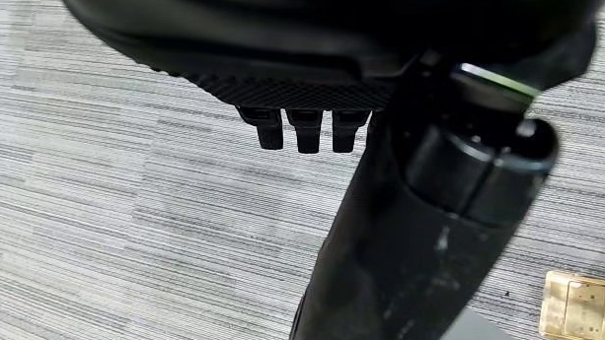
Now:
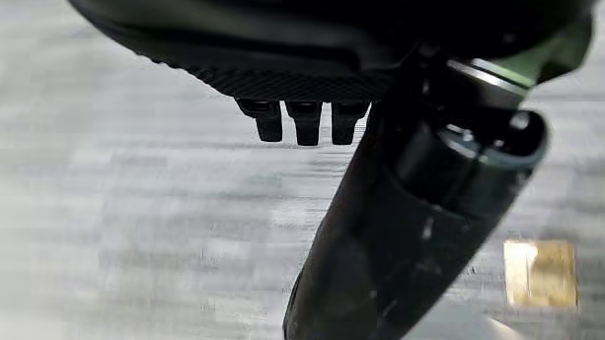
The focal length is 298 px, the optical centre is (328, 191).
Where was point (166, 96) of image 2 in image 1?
hidden
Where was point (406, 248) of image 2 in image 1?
on the gripper
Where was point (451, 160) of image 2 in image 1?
on the gripper
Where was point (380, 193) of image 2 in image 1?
on the gripper
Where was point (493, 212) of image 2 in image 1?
on the gripper
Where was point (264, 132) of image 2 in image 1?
on the gripper
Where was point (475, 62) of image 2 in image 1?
on the gripper
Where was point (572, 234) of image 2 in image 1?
out of view
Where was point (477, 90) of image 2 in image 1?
on the gripper
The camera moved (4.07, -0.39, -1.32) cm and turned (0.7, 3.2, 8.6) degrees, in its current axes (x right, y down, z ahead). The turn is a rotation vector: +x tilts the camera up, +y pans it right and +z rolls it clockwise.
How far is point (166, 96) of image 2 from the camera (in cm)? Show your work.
In image 1: hidden, so can't triangulate
Depth ≈ 68.5 cm
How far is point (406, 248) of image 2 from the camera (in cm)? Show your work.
In image 1: it moves with the camera, so can't triangulate
Depth ≈ 6.3 cm
